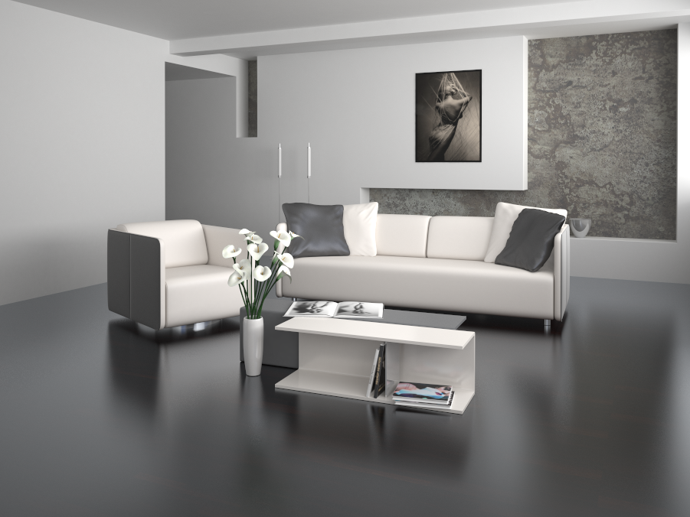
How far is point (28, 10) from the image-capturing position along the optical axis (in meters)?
5.44

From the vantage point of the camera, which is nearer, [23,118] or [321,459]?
[321,459]

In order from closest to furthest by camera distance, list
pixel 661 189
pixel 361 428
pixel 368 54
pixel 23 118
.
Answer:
1. pixel 361 428
2. pixel 23 118
3. pixel 661 189
4. pixel 368 54

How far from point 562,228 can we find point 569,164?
220cm

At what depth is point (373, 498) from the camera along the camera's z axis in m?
2.45

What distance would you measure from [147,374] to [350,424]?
51.3 inches

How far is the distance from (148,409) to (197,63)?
529 cm

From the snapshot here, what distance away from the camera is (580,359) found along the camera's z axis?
162 inches

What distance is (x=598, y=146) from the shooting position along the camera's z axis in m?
6.99

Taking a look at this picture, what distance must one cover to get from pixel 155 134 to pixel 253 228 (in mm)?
1946

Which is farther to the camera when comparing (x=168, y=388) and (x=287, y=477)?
(x=168, y=388)

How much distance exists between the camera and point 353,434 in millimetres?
2998

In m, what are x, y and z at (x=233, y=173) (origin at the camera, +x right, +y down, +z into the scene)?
(-1.42, -1.09, 8.53)

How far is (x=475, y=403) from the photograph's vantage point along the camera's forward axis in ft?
11.1

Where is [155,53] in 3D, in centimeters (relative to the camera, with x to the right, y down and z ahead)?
(-202, -217, 691)

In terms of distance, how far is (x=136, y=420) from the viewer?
3.13m

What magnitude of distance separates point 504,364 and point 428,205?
4.01 m

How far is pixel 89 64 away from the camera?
611 cm

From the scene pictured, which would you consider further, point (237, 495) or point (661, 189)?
point (661, 189)

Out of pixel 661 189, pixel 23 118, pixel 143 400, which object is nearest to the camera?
pixel 143 400

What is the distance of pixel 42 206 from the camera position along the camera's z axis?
19.0 ft

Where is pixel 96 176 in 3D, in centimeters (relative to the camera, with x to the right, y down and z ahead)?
(-236, -78, 634)

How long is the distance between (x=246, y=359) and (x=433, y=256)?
236cm
